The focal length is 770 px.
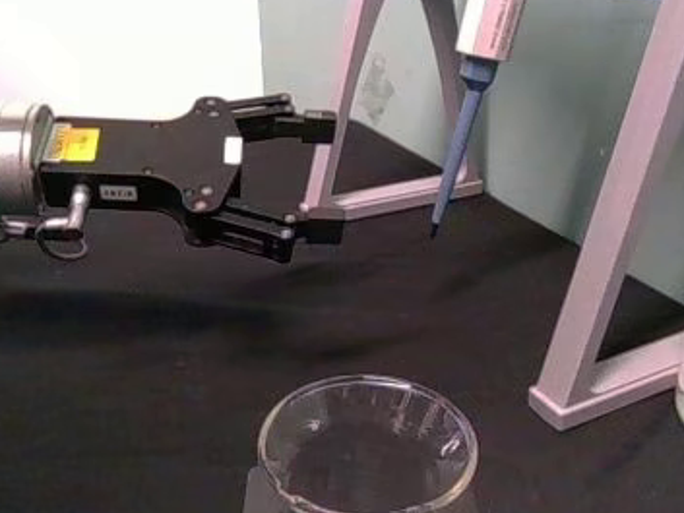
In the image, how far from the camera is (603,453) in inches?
14.50

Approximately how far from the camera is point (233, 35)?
1.09 m

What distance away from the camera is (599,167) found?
1.790 ft

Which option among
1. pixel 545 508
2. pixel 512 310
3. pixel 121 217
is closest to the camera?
pixel 545 508

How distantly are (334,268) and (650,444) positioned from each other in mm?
242

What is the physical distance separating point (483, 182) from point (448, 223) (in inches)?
3.19

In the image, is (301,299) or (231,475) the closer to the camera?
(231,475)

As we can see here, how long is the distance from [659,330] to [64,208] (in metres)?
0.35

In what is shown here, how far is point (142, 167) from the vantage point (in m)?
0.36

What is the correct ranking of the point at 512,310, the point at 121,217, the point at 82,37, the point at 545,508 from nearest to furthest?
the point at 545,508, the point at 512,310, the point at 121,217, the point at 82,37

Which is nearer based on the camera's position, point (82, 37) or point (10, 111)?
point (10, 111)

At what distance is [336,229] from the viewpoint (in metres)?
0.36

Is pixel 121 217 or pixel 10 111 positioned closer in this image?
pixel 10 111

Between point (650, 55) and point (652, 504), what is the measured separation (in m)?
0.20

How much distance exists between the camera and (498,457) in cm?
36.6

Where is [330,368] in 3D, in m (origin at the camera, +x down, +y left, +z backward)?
(0.063, 0.007, -0.431)

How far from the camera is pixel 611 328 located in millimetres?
470

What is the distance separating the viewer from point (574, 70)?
1.797 feet

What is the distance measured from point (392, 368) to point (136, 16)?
0.77 metres

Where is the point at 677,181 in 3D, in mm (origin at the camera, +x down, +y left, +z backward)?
(-48, -211, -483)

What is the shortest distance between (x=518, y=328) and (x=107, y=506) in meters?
0.26

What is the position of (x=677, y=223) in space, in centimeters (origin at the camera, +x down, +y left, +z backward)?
(-2.1, -21.4, -49.1)

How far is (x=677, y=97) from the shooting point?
1.081 ft
